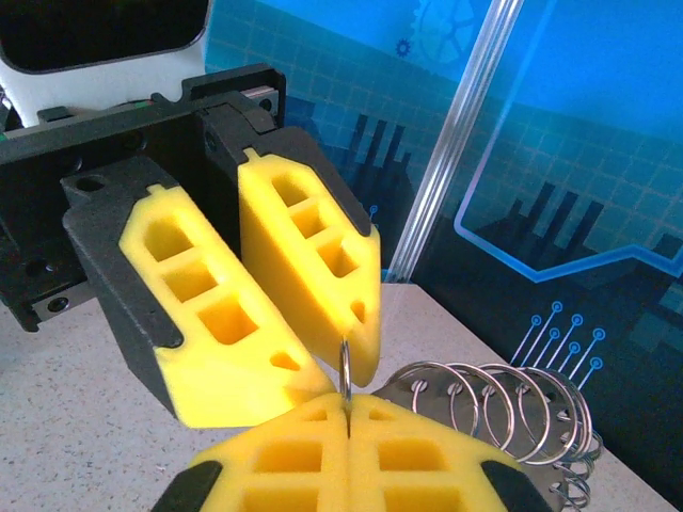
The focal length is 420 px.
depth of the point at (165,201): 0.097 meters.
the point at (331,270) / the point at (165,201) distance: 0.045 meters.
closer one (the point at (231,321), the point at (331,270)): The point at (231,321).
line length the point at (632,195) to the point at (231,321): 0.665 meters.
